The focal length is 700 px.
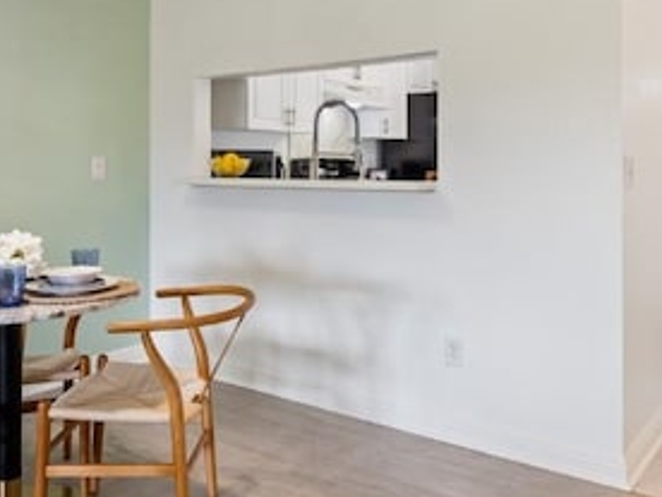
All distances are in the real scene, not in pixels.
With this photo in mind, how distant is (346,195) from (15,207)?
1651mm

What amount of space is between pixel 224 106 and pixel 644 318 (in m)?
2.68

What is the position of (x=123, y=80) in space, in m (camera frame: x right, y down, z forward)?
(-1.18, -0.96, 3.87)

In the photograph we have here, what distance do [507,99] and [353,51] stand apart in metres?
0.78

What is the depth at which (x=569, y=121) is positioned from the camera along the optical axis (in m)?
2.60

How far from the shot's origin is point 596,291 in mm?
2621

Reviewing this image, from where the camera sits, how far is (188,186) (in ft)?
12.8

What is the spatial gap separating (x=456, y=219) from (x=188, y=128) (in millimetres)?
1716

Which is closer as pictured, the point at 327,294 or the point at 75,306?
the point at 75,306

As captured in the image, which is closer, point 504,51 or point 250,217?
point 504,51

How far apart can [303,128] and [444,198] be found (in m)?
2.08

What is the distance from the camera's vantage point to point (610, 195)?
2.54 metres

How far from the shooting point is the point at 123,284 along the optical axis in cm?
232

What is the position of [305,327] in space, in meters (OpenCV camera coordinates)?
(-0.13, 0.37, 3.52)

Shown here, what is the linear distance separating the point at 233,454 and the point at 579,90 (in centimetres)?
195

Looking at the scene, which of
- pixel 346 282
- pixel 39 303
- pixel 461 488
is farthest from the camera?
pixel 346 282

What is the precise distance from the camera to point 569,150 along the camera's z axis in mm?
2609

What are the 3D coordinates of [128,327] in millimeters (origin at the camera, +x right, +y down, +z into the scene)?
(-578, 216, 2019)

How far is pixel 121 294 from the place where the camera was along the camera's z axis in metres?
2.21

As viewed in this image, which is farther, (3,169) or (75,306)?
(3,169)

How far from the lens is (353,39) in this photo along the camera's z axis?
3120mm

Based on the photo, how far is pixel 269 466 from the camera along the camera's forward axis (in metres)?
2.80

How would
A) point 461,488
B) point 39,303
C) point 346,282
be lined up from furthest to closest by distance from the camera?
point 346,282 > point 461,488 > point 39,303
